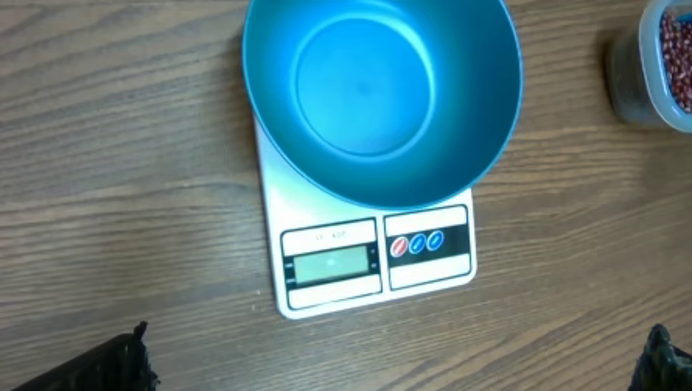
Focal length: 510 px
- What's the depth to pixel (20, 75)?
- Roughly 0.329 meters
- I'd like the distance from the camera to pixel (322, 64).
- Roughly 0.338 meters
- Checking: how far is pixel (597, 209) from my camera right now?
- Roughly 0.433 meters
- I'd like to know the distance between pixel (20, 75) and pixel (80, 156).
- Roughly 0.059 meters
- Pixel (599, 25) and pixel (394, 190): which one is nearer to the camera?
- Pixel (394, 190)
